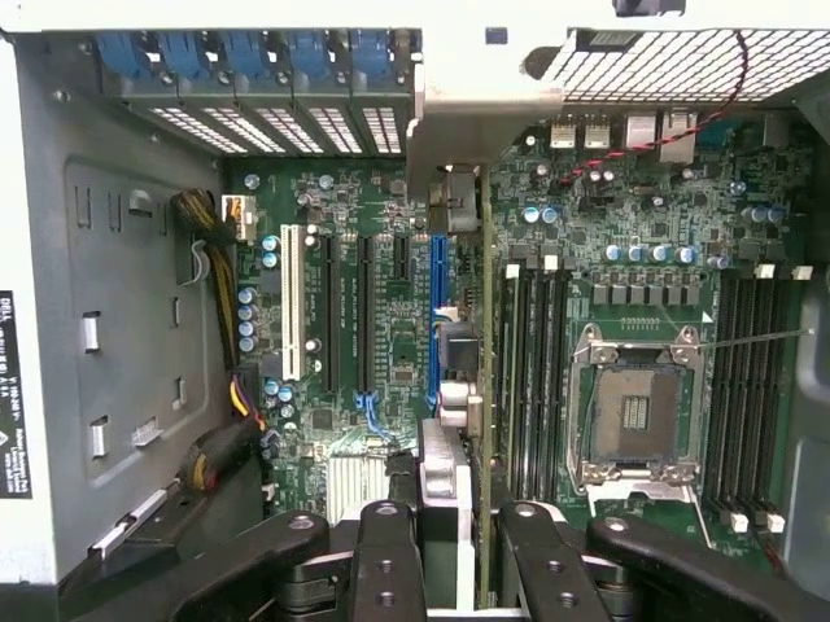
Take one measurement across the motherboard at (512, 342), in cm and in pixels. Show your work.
Physical size ~ 31.7 cm
Endpoints: (239, 342), (793, 342)
Size in the image = 793 - 239 = 554 px
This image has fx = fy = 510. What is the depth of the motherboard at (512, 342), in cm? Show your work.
Distance from the camera = focal length * physical size / size in the image = 510 * 31.7 / 554 = 29.2 cm
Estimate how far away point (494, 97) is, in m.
0.09
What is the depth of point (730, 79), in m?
0.21
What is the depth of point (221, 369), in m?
0.29
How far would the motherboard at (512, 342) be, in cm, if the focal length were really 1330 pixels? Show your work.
Distance from the camera = focal length * physical size / size in the image = 1330 * 31.7 / 554 = 76.1 cm
